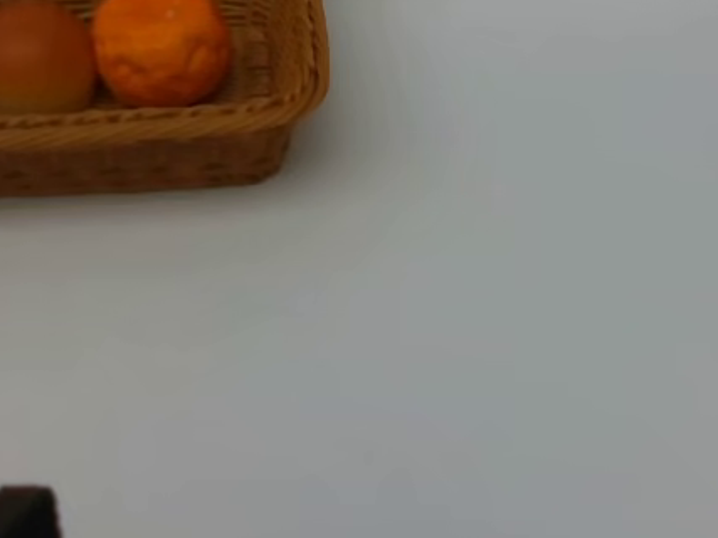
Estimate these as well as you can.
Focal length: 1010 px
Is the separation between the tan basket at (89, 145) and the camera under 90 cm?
yes
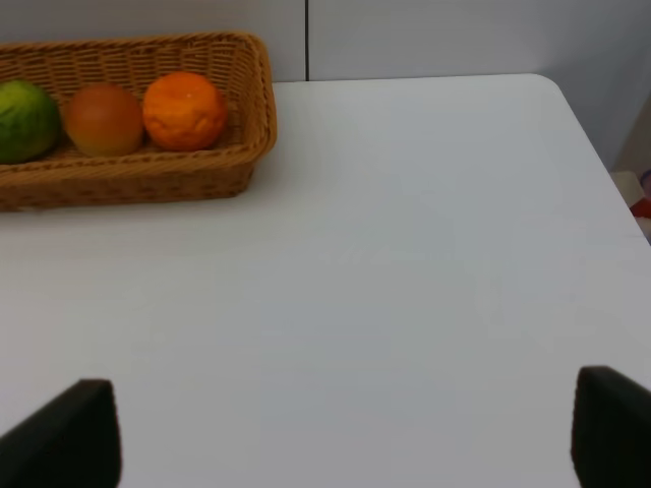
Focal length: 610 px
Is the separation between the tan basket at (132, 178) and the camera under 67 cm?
yes
